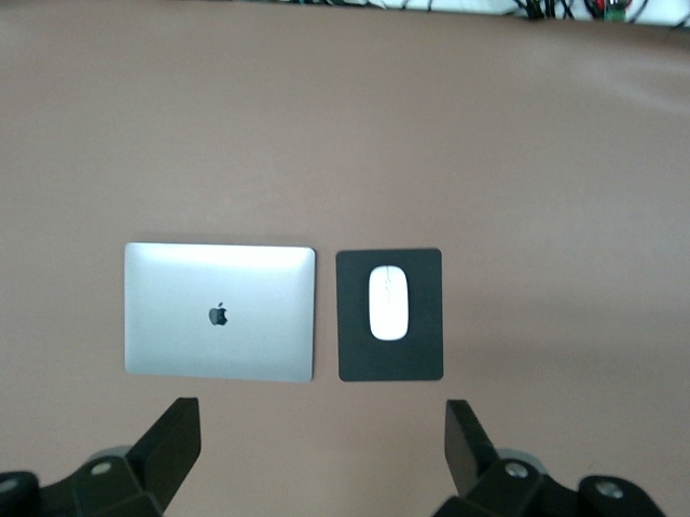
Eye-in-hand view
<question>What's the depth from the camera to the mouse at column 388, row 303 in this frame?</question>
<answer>About 63.7 cm.</answer>
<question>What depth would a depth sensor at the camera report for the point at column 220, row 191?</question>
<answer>About 65.9 cm.</answer>
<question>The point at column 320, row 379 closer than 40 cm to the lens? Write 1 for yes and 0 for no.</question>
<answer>0</answer>
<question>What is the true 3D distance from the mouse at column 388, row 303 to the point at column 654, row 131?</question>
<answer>About 48.2 cm.</answer>
